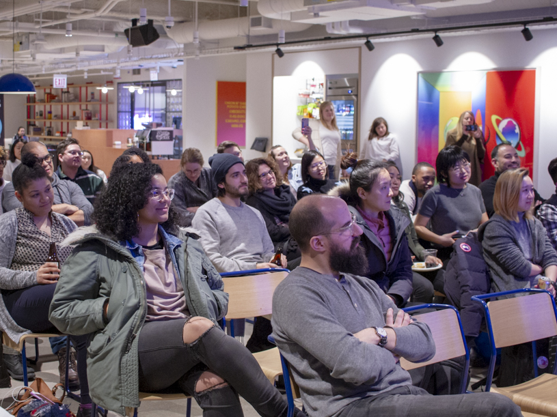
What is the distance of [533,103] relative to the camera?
9.43 metres

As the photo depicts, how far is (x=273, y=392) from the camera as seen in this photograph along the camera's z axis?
2636 millimetres

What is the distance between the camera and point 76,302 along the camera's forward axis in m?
2.66

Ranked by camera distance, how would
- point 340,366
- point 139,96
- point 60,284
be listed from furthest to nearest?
point 139,96 > point 60,284 > point 340,366

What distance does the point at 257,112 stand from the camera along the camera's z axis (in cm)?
1364

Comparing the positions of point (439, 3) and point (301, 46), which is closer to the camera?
point (439, 3)

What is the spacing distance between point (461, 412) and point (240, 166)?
93.6 inches

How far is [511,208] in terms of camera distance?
4.11 m

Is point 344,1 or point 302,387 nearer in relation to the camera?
point 302,387

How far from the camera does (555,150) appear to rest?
9288 millimetres

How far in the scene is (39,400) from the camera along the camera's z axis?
278 centimetres

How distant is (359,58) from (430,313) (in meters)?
9.26

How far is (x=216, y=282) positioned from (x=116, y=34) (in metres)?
13.4

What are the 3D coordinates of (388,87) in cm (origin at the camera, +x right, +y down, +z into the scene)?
(174, -192, 1111)

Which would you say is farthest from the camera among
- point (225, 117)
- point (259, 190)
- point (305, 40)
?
point (225, 117)

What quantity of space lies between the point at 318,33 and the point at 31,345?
879 cm

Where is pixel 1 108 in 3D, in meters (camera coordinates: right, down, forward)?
(-10.56, -3.83, 26.05)

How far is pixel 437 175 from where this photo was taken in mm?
5201

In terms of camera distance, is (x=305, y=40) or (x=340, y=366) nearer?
(x=340, y=366)

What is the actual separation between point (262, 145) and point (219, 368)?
10.9 m

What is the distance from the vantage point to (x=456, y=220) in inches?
201

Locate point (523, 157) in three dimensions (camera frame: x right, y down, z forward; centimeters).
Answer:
(330, -69, 954)

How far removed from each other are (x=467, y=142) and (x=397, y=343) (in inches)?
288
